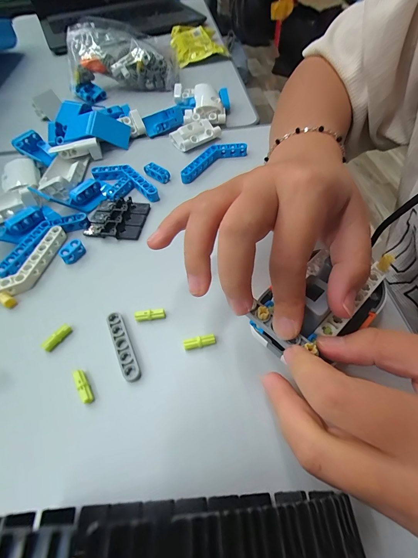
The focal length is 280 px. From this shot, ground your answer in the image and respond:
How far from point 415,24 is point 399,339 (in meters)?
0.25

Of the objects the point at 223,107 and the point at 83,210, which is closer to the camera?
the point at 83,210

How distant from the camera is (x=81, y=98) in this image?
1.275 ft

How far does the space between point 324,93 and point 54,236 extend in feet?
0.94

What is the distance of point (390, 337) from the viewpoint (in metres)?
0.13

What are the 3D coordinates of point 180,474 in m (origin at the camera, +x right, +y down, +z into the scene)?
(-0.014, 0.098, 0.140)

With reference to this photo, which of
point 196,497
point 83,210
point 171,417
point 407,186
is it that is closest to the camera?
point 196,497

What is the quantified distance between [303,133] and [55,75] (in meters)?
0.58

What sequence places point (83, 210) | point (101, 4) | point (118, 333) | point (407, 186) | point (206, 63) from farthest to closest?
point (101, 4) → point (206, 63) → point (407, 186) → point (83, 210) → point (118, 333)

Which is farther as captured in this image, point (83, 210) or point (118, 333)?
point (83, 210)

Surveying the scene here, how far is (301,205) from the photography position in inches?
5.20

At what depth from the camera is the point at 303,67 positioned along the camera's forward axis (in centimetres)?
29.1

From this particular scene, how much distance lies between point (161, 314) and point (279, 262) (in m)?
0.09

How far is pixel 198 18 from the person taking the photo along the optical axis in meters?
0.56

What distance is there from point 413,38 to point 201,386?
1.007 feet

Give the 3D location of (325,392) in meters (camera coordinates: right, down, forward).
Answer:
(0.043, 0.042, 0.103)

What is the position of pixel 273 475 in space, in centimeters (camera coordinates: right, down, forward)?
(3.1, 9.6, 13.6)

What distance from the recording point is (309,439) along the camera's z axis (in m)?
0.11

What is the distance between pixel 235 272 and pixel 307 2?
2324mm

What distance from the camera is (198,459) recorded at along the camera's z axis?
14.4 cm

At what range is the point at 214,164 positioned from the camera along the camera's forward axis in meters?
0.29

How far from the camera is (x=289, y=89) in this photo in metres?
0.30

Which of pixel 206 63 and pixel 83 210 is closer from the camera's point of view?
pixel 83 210
